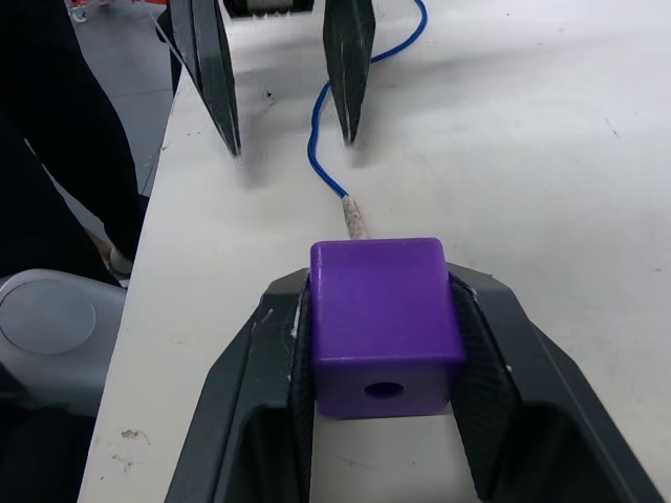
### How far into the scene is the purple block at x=384, y=321, counting from the camera?
Options: 76 mm | 51 mm | 112 mm | 166 mm
76 mm

### Camera-to-spot at x=309, y=386 range?
Options: 145 mm | 74 mm | 284 mm
74 mm

### Please report the distance between the lens and the spot at x=532, y=248.
Options: 175 mm | 264 mm | 116 mm | 77 mm
116 mm

### Checking: how far is the spot at x=538, y=149 from my camera right now?
Options: 251 mm | 143 mm
143 mm

### Depth-wise, which is further back, the spot at x=124, y=461 or the spot at x=230, y=182?
Options: the spot at x=124, y=461 | the spot at x=230, y=182
the spot at x=230, y=182

### Based on this photo, what's the distance between the spot at x=230, y=182 and the purple block at x=384, y=321?
Options: 30 mm | 92 mm | 53 mm
92 mm

